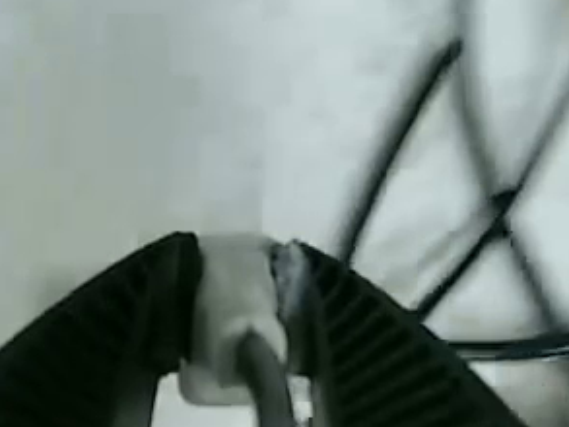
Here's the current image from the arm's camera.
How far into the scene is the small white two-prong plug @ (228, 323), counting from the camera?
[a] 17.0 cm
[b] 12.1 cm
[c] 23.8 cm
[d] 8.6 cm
b
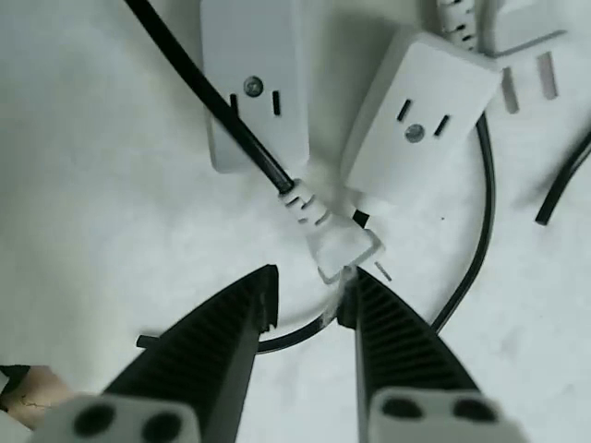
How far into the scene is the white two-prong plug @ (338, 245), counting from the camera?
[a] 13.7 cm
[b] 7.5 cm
a
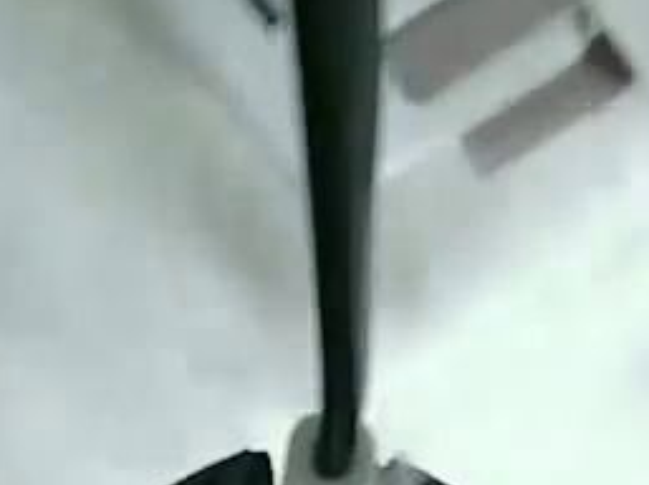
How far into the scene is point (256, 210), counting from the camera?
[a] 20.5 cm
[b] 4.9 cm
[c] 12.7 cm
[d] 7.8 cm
c
